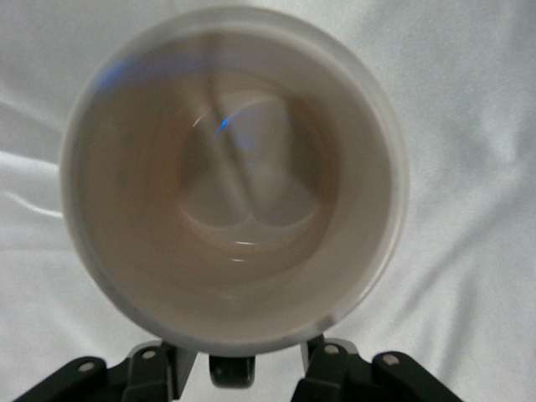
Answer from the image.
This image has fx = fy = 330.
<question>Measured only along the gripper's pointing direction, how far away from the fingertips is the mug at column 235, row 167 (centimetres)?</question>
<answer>1 cm</answer>
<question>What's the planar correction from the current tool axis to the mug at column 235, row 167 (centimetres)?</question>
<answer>left: 1 cm; up: 8 cm</answer>
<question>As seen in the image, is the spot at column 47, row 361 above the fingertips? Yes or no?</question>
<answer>no</answer>
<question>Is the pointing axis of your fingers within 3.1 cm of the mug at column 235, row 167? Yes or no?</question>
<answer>no</answer>
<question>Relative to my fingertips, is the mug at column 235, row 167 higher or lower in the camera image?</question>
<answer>higher</answer>
